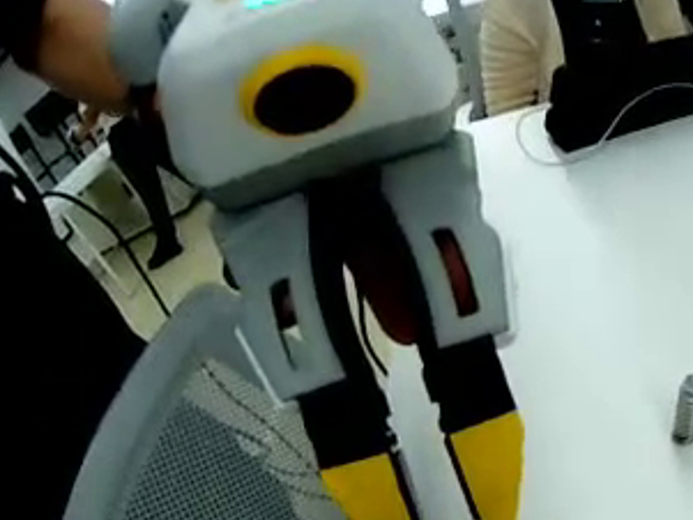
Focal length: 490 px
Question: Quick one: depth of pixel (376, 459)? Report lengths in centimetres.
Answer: Maybe 12.1 centimetres.

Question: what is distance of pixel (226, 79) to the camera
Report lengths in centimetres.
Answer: Pixel (226, 79) sits about 9.4 centimetres away.

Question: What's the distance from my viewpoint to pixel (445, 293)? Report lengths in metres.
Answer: Around 0.130 metres.

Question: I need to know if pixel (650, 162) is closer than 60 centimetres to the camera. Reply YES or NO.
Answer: YES.

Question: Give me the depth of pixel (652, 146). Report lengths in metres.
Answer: 0.473 metres from the camera.

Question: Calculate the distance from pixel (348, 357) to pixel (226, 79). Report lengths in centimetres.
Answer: Looks like 8.0 centimetres.

